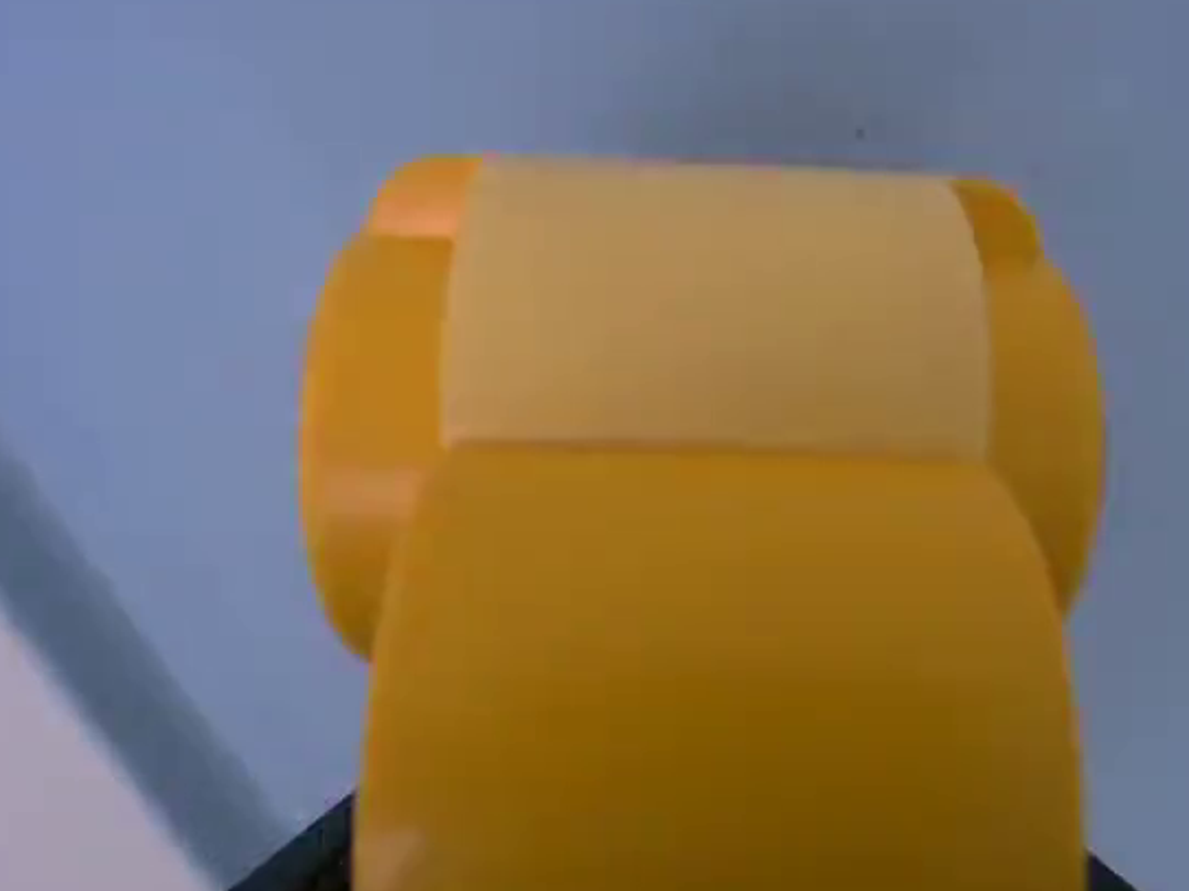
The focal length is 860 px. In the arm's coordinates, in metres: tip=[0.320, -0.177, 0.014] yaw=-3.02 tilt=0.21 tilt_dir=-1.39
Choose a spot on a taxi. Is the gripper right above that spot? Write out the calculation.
Taxi: at (720, 738)
Spot straight below the gripper: (688, 651)
Gap right in the image: about 0.003 m
Gap up in the image: about 0.029 m, after correcting for the viewing angle (in raw pixels, the point is below the landing spot)
Image right, in the arm's axes = (cos(yaw), sin(yaw)) = (cos(-3.02), sin(-3.02)) = (-0.993, -0.121)
Image up, in the arm's axes = (-sin(yaw), cos(yaw)) = (0.121, -0.993)
Move = gap right * image right + gap up * image up = 0.003 * (-0.993, -0.121) + 0.029 * (0.121, -0.993) = (0.001, -0.029) m
Target = tip + move = (0.320, -0.177) + (0.001, -0.029) = (0.321, -0.206) m
Length of the move = sqrt(0.001^2 + (-0.029)^2) = 0.029 m
Lined up (within 0.02 m)? 0.029 >= 0.02, so no
